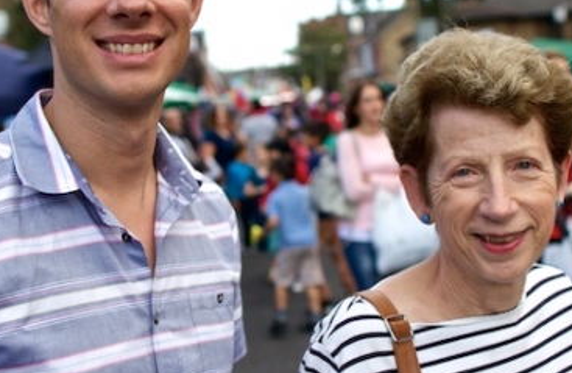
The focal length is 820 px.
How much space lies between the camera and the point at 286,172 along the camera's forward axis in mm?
8301

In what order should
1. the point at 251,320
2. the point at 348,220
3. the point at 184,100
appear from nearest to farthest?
the point at 348,220 → the point at 251,320 → the point at 184,100

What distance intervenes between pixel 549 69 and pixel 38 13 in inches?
37.6

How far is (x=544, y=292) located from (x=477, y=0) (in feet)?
156

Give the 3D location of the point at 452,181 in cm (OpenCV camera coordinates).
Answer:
(31, -1, 154)

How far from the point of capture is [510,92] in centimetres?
148

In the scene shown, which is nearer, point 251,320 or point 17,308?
point 17,308

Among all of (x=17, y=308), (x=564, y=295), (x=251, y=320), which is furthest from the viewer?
(x=251, y=320)

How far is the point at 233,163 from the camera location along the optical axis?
38.6ft

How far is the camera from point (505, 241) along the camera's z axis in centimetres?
150

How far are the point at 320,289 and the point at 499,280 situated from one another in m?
6.62

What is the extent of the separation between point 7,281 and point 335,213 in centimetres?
498

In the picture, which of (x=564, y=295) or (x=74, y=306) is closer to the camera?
(x=74, y=306)

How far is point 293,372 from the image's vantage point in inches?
254

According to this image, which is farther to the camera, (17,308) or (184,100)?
(184,100)

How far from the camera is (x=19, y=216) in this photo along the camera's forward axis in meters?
1.37

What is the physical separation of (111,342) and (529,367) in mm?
778

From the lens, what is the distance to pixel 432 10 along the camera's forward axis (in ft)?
141

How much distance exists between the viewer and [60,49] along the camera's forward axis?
145cm

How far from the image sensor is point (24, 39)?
4307cm

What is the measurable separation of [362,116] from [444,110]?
4.28 meters

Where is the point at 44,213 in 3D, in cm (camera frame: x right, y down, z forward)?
(-41, 5, 140)

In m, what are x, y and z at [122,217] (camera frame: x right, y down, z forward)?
(-0.30, 0.06, 1.53)
